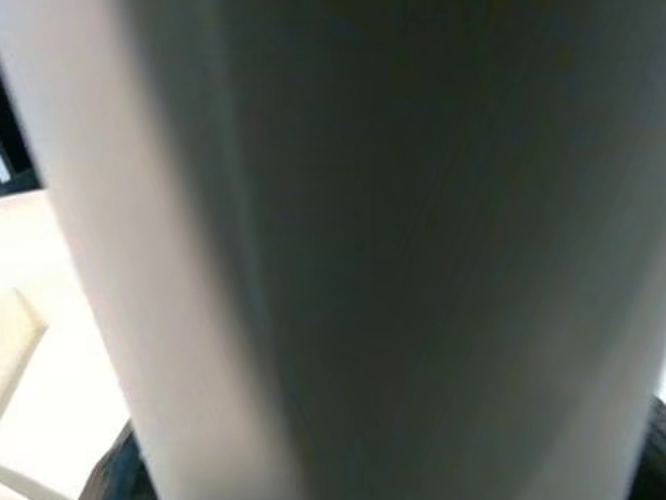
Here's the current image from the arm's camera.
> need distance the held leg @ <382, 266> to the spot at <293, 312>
about 0.8 centimeters
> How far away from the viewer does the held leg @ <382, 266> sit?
about 4.9 centimeters
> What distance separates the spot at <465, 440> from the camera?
about 5.7 centimeters
